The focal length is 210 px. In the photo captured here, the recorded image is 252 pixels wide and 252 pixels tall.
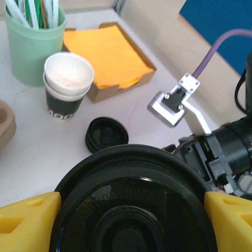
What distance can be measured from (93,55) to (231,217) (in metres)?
0.54

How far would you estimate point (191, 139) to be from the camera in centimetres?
21.4

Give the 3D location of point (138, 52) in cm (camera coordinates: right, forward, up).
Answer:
(3.8, 61.3, 21.8)

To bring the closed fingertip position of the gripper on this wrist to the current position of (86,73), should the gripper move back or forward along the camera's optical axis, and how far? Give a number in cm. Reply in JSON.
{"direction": "forward", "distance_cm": 29.6}

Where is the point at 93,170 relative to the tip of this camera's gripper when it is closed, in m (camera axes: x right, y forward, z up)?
(-0.018, 0.002, 0.014)

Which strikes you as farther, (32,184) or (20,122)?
(20,122)

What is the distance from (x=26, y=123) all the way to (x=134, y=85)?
0.29m

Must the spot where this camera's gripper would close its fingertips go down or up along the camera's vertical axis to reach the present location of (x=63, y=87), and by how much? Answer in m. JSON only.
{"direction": "up", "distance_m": 0.100}

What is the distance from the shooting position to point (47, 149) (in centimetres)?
42.0

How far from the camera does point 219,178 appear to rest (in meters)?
0.20

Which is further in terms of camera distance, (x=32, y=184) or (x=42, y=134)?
(x=42, y=134)

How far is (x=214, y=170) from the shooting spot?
19.4cm

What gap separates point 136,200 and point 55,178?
35.1 cm

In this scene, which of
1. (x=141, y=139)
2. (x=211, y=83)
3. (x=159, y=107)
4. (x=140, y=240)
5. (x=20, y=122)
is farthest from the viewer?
(x=211, y=83)

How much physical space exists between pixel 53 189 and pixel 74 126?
5.64 inches

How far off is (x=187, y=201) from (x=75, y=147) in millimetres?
386

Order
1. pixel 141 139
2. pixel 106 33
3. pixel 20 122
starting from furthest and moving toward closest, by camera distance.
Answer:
pixel 106 33, pixel 141 139, pixel 20 122

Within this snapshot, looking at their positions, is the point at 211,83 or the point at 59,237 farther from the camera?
the point at 211,83

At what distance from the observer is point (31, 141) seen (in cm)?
41.6

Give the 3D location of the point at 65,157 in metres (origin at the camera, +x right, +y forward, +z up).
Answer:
(-0.123, 0.425, -0.065)

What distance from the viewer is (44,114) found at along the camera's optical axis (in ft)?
1.50

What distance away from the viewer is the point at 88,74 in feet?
1.28

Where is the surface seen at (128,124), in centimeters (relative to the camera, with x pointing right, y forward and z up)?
(0.7, 52.6, 0.5)

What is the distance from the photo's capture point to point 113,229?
8.2 cm

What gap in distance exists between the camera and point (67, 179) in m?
0.09

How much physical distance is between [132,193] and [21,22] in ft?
1.34

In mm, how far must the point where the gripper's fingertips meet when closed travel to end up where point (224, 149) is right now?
163
